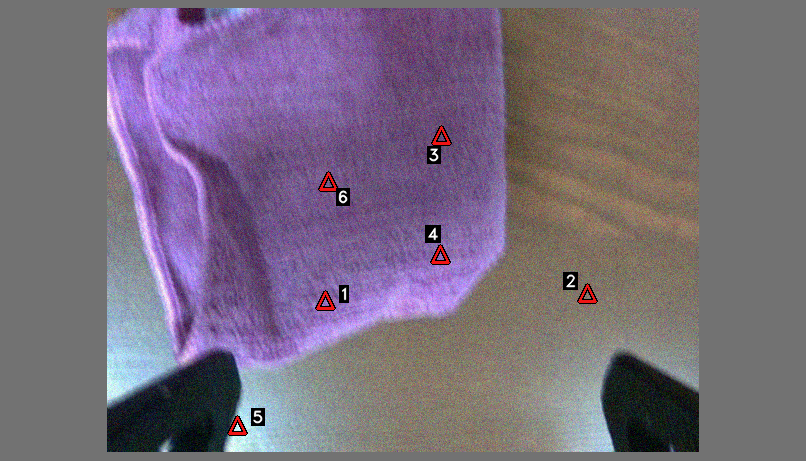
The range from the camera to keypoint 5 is 18.0 cm.
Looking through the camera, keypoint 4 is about 16.2 cm away.
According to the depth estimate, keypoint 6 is 15.6 cm from the camera.
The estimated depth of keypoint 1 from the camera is 14.3 cm.
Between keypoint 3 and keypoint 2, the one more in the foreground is keypoint 3.
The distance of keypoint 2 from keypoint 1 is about 17.6 cm.
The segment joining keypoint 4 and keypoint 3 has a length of 5.1 cm.
